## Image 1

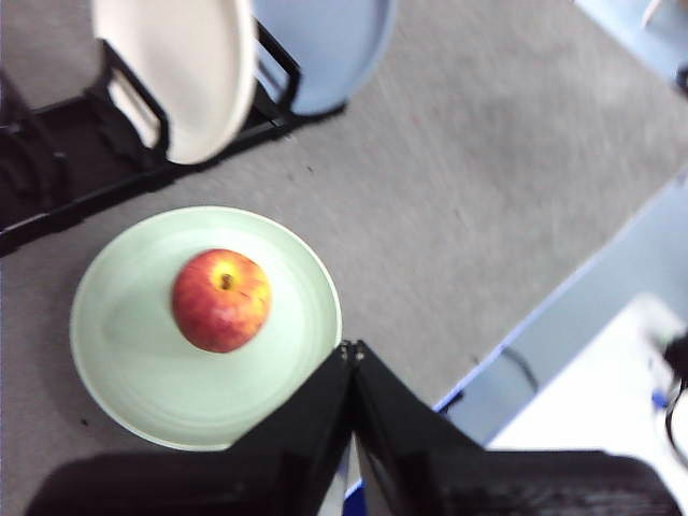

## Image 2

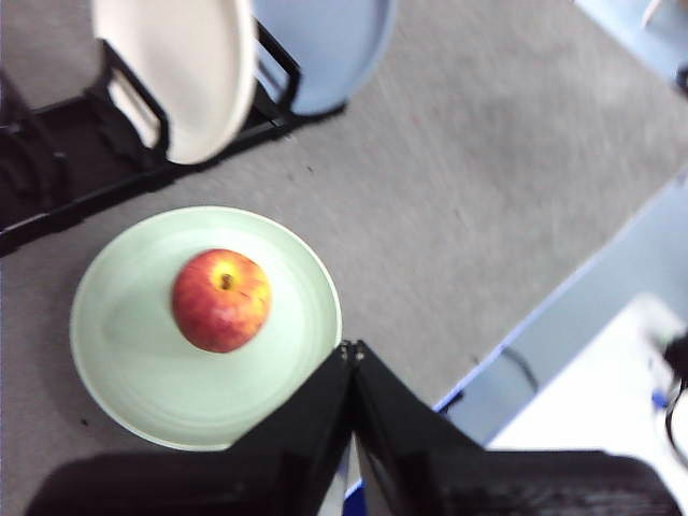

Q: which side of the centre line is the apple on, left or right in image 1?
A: left
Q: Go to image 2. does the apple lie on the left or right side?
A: left
